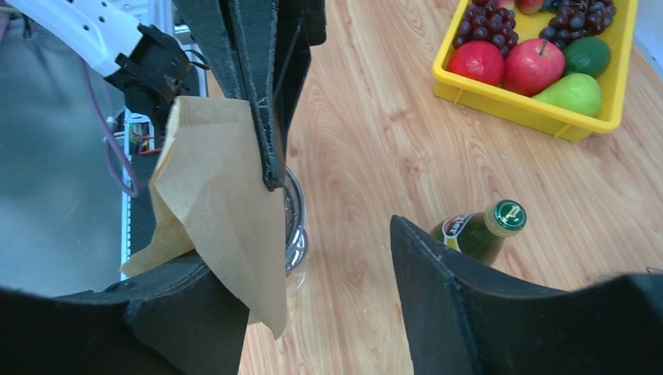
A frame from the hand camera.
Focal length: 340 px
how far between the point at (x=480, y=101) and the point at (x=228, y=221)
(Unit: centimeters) 48.0 centimetres
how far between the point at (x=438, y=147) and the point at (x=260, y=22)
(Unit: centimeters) 40.7 centimetres
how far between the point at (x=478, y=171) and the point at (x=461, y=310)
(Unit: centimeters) 43.9 centimetres
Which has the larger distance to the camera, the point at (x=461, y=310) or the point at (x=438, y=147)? the point at (x=438, y=147)
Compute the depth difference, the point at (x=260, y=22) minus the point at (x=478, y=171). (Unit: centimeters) -34.6 centimetres
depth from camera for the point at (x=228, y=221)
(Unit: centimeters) 10.1 centimetres
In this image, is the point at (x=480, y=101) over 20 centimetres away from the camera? yes
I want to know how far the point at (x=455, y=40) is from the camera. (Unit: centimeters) 49.9 centimetres
